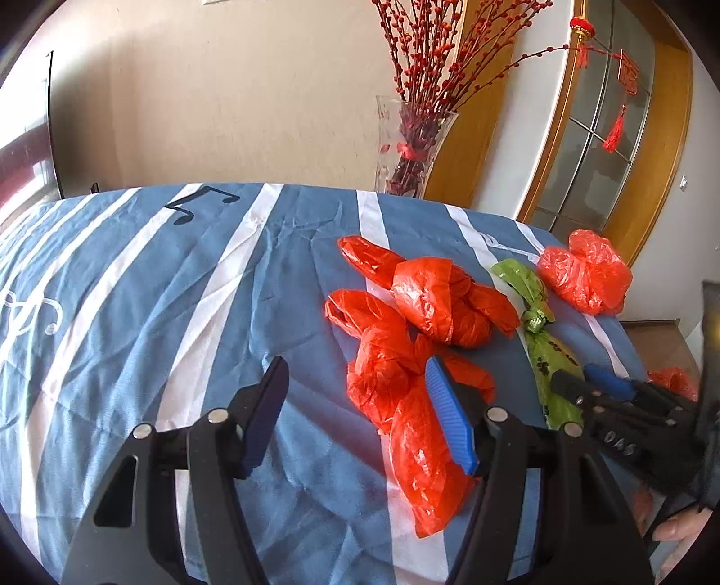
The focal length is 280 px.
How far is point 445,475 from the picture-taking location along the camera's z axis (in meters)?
0.107

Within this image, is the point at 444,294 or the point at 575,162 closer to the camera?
the point at 444,294

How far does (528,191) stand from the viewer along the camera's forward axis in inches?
28.99

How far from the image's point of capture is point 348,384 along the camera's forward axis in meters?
0.139

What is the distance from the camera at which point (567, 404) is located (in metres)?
0.144

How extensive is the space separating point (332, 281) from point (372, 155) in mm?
598

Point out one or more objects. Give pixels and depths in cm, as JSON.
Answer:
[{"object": "red bag", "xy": [405, 405], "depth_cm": 12.6}]

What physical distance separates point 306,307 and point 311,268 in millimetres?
46

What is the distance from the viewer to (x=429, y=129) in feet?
1.177

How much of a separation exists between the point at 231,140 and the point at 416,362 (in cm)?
76.7

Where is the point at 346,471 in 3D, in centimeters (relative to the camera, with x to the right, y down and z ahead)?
(-0.6, 9.0, 11.9)

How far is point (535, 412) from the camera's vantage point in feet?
0.503

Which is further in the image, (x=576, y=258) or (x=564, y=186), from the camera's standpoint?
(x=564, y=186)

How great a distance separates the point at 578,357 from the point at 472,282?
0.144 meters

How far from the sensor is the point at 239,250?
0.777ft

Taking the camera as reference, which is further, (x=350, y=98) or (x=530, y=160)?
(x=530, y=160)

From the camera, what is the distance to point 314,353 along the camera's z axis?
0.562 ft

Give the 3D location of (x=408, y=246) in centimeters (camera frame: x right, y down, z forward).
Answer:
(5.2, -4.9, 28.0)
